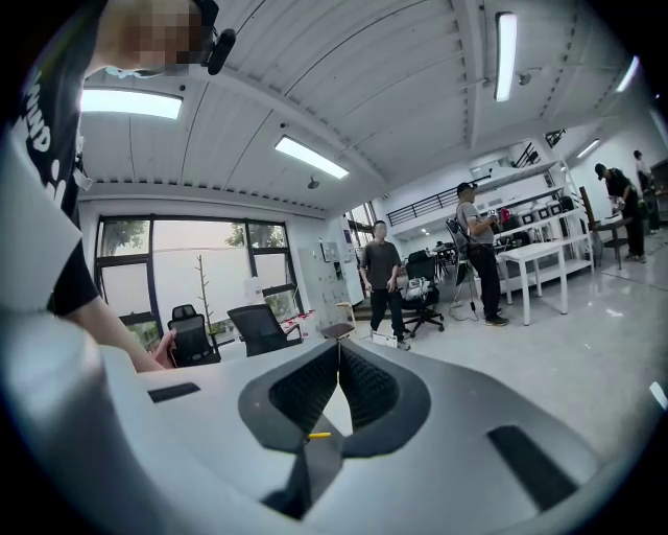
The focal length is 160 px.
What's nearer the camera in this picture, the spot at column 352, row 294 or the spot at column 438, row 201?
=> The spot at column 352, row 294.
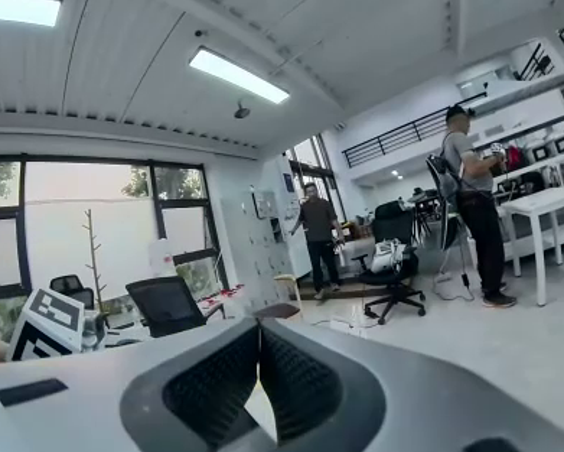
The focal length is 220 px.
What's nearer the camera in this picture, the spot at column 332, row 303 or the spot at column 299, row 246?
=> The spot at column 332, row 303.
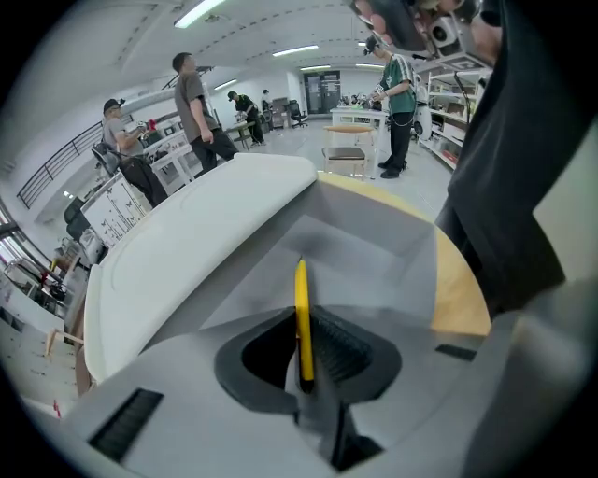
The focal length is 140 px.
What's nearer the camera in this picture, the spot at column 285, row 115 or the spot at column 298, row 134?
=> The spot at column 298, row 134.
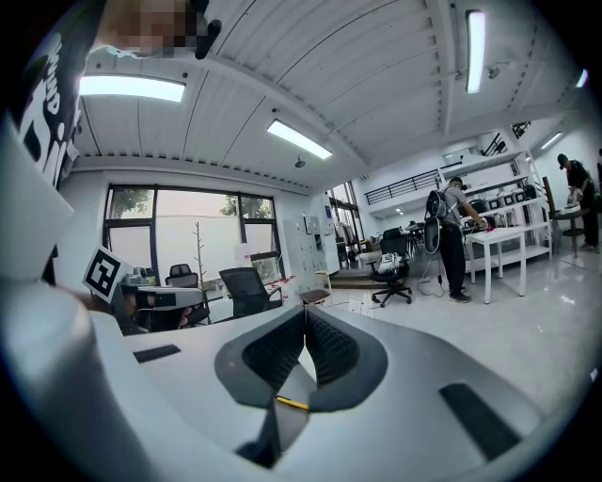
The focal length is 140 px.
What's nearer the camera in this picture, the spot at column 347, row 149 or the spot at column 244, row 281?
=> The spot at column 244, row 281.
